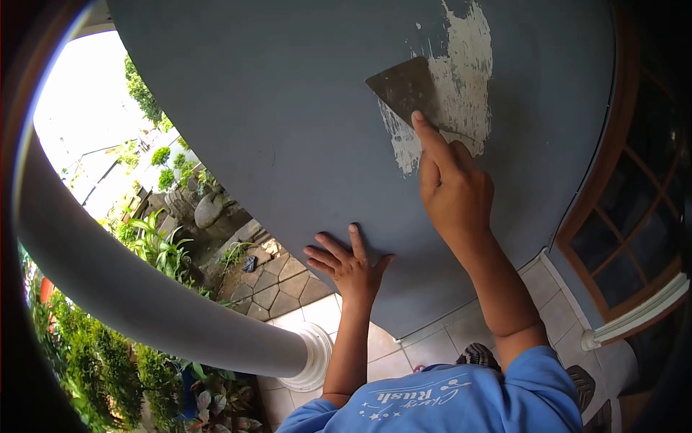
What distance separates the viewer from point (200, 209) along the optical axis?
104.99 inches

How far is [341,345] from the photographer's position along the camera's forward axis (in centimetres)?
36.4

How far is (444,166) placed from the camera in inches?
7.59

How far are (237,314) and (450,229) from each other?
104.8 cm

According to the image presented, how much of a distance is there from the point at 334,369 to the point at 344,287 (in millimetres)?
167

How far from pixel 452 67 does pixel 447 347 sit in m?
1.430

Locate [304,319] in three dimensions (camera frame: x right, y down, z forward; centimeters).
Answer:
(-38.4, 72.7, 150.5)

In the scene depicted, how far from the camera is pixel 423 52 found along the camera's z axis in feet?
0.595

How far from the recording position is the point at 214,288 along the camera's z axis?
1.852 meters

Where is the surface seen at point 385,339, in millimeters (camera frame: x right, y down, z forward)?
(186, 757, 1277)

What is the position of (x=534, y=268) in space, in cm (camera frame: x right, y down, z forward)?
(126.9, 33.7, 117.9)

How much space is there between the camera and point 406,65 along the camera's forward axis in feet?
0.617

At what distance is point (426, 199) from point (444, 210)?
0.094 feet

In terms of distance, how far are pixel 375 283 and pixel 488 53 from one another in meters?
0.415

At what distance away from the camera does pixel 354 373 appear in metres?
0.347

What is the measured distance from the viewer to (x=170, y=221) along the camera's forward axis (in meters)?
2.416

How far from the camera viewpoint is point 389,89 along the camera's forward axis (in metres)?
0.198
